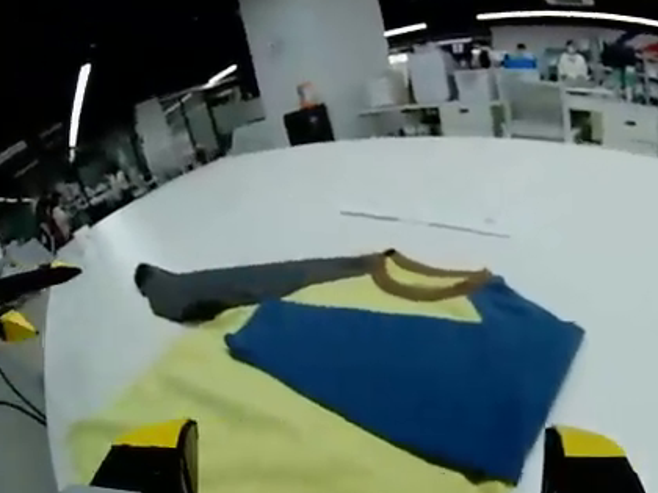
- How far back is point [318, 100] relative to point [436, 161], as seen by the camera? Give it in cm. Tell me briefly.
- About 228.3 centimetres further away.
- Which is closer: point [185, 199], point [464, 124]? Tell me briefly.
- Point [185, 199], it seems.
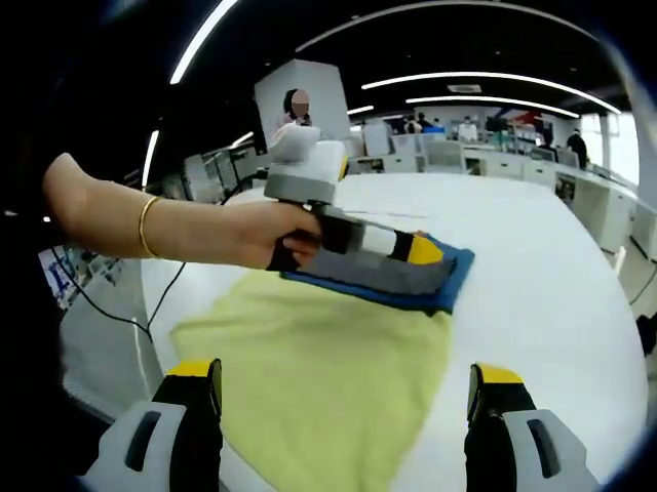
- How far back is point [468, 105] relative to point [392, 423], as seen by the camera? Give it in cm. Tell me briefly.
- About 378.2 centimetres further away.
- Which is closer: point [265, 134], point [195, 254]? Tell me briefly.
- Point [195, 254], it seems.
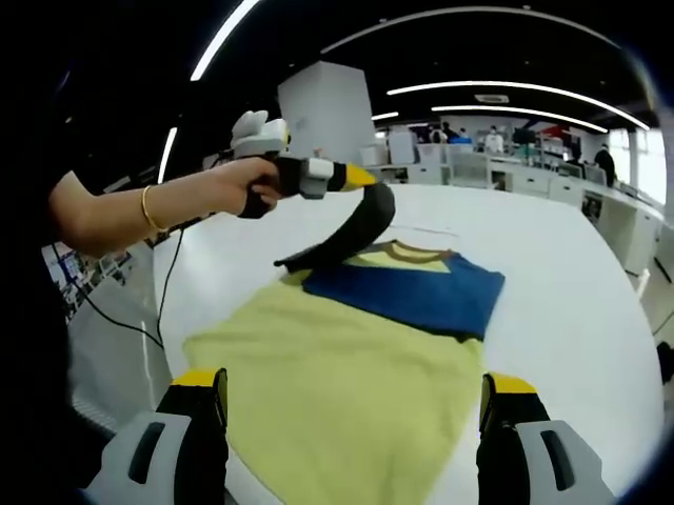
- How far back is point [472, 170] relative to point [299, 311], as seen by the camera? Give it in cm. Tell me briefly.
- About 164.1 centimetres further away.
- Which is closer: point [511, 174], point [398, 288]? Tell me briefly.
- Point [398, 288], it seems.
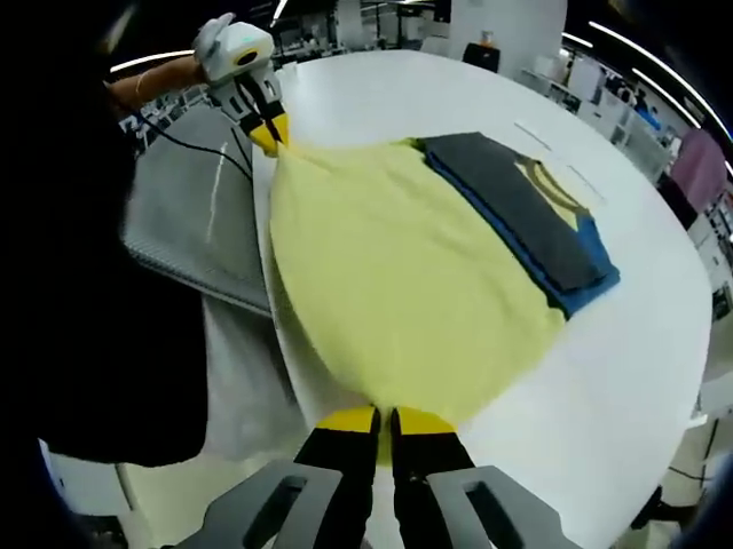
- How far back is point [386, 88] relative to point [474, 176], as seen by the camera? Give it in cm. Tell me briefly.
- About 22.3 centimetres further away.
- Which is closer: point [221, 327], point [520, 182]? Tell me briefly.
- Point [221, 327], it seems.
